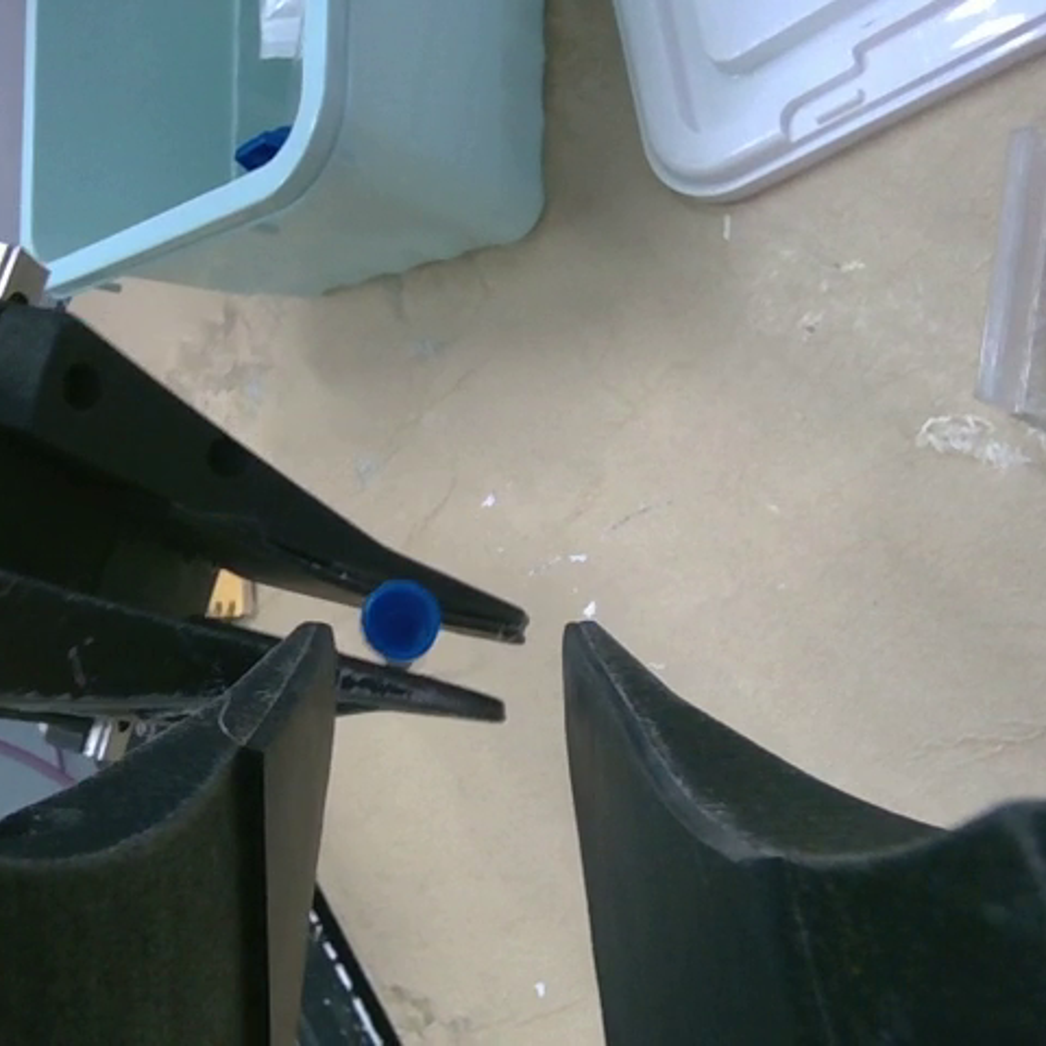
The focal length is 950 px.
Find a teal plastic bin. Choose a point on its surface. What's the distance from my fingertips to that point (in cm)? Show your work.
Where the fingertips would meet: at (447, 635), depth ≈ 15.0 cm
Teal plastic bin: at (397, 184), depth ≈ 32.9 cm
Forward = object depth - fingertip depth = 32.9 - 15.0 = 17.9 cm
Right of the fingertips ≈ -1.9 cm
Down from the fingertips ≈ -13.8 cm
Straight-line distance = √(forward² + right² + down²) = √(17.9² + (-1.9)² + (-13.8)²) = 22.7 cm
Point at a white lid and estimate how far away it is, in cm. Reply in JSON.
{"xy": [770, 77], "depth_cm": 32.6}
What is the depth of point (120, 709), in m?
0.17
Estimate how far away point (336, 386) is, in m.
0.50
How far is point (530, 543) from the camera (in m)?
0.41
